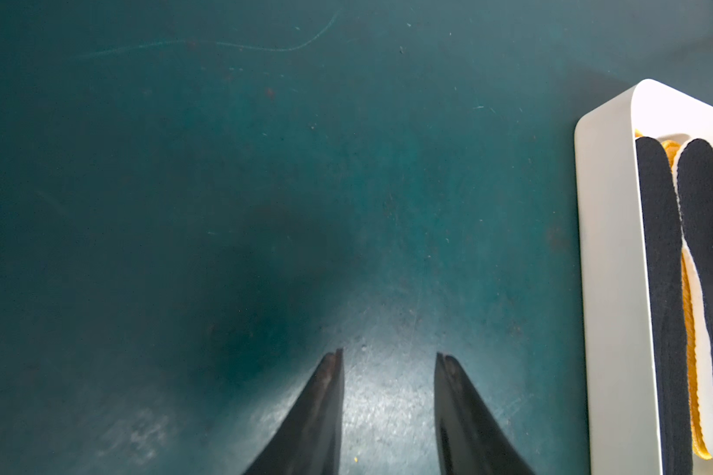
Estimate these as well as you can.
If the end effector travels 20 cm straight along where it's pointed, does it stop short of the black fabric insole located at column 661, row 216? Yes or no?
no
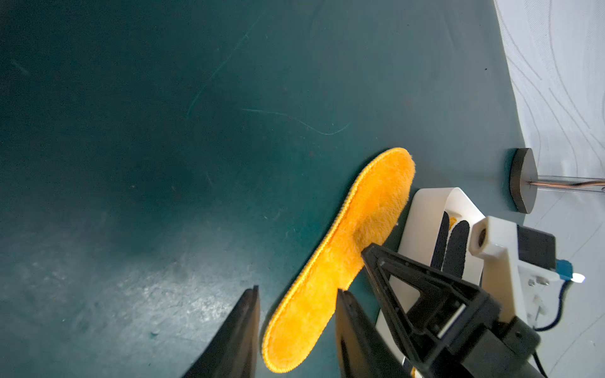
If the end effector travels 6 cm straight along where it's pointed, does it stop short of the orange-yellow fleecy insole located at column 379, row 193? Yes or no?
yes
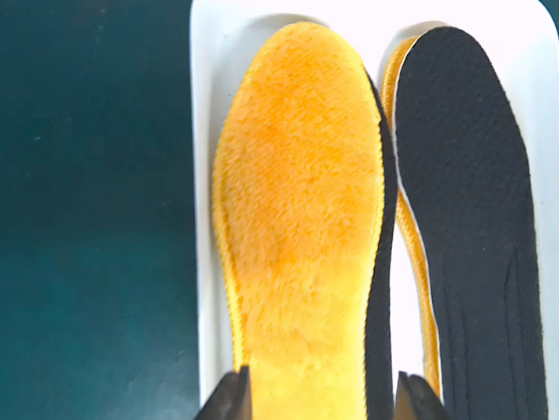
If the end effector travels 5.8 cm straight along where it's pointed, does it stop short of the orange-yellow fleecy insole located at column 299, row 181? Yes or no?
yes
